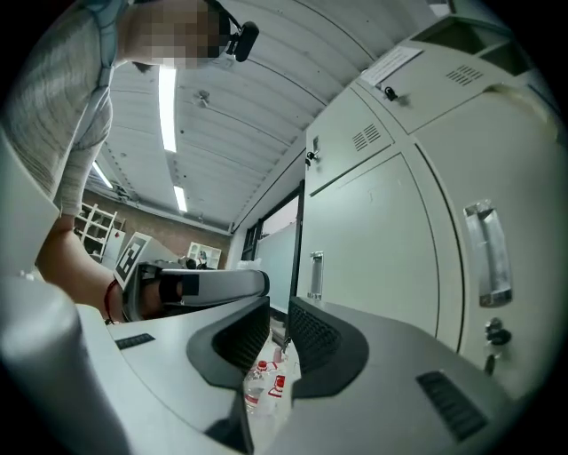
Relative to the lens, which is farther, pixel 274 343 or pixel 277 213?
pixel 277 213

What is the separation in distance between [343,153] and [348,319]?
0.377 metres

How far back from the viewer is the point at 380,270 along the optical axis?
6.79 inches

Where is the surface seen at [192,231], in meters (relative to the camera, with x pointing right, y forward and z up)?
(-3.028, 4.087, -0.103)

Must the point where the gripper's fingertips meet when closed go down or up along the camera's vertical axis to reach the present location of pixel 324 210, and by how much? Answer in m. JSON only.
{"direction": "up", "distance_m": 0.099}

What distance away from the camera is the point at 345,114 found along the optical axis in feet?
1.106

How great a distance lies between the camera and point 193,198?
10.765 feet

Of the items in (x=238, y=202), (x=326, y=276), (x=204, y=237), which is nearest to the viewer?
(x=326, y=276)

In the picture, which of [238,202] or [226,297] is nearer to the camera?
[226,297]

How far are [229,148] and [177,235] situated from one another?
11.744 ft

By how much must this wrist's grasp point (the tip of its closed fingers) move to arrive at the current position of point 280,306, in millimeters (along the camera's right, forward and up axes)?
(-8, 1750, -1118)

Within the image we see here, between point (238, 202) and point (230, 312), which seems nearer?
point (230, 312)

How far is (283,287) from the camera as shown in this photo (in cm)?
192.5

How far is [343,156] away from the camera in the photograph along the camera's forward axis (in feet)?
1.020

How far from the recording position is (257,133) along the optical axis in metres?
1.591

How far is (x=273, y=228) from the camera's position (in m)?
2.815

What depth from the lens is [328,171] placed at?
34.8cm

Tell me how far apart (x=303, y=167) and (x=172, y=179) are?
2747 millimetres

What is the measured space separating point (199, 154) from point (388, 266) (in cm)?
269.3

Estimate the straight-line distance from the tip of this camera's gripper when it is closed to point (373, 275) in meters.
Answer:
0.169

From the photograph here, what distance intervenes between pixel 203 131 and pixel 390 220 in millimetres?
2319

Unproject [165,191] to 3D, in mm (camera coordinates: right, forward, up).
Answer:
(-2981, 2764, 955)

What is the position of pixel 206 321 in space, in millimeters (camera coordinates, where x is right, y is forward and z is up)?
(-42, 61, -52)

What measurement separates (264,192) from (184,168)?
1.751 metres

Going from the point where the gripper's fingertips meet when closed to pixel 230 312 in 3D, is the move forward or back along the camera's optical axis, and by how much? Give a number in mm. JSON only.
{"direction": "back", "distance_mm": 31}

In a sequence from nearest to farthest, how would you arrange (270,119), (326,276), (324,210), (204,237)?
(326,276)
(324,210)
(270,119)
(204,237)

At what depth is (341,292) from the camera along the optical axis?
0.719ft
